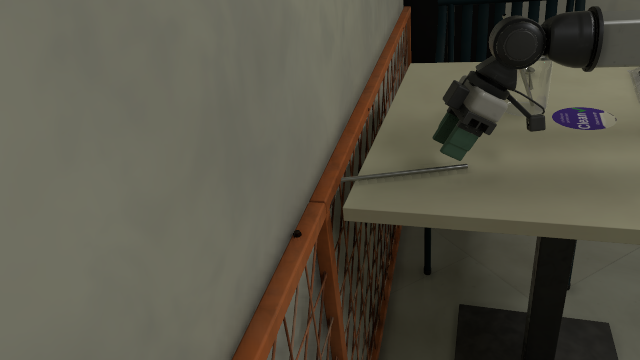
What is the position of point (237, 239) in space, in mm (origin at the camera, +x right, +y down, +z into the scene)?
(-90, 65, 535)

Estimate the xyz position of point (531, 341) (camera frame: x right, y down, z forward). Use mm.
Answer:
(531, 405, 1225)

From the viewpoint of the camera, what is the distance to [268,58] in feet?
1.996

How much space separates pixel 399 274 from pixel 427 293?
5.16 inches

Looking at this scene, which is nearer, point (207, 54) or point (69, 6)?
point (69, 6)

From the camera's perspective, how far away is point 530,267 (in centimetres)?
167.3

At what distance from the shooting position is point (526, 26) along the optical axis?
2.257 ft

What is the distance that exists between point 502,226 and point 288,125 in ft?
1.108

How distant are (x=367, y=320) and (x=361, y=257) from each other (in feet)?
0.758

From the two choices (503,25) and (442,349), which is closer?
(503,25)

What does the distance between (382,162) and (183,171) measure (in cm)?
51.3

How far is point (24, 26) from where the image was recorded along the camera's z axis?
26.6 centimetres

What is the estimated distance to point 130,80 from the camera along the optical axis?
1.158ft

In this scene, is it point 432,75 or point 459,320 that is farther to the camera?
point 459,320

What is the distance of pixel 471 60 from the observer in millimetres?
2078

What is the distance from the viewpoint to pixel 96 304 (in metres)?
0.325

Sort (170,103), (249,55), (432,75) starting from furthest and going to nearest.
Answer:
(432,75), (249,55), (170,103)

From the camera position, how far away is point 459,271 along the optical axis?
169.5 cm

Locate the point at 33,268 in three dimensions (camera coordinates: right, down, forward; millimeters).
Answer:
(-162, 50, 276)

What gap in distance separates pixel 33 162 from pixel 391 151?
0.708m

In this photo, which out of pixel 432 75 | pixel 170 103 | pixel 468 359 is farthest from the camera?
pixel 468 359

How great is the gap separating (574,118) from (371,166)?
0.422 meters

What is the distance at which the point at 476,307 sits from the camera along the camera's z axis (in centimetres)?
152.6
